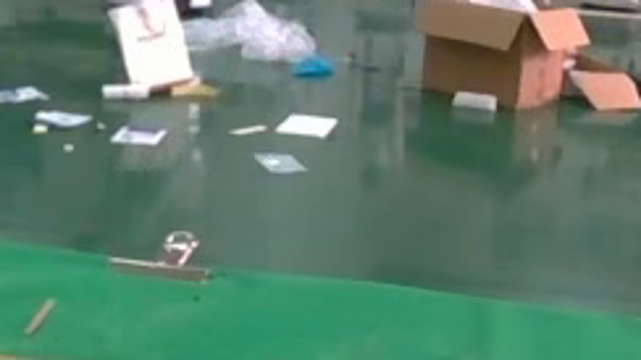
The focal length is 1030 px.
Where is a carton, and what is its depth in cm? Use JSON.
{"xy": [503, 53], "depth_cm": 416.7}
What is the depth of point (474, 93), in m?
4.34
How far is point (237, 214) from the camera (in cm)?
310.5
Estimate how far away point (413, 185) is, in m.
3.47
